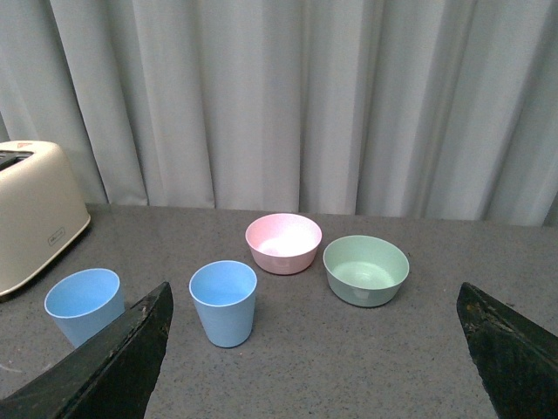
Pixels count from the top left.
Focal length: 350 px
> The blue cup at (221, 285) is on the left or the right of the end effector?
left
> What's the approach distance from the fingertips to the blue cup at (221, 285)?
approximately 0.254 m
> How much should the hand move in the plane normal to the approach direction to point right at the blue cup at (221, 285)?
0.081 m to the left / 0.225 m down
